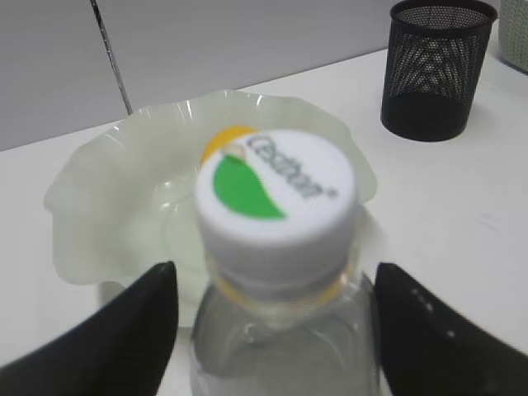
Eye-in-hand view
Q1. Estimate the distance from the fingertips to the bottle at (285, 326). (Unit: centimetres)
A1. roughly 4 cm

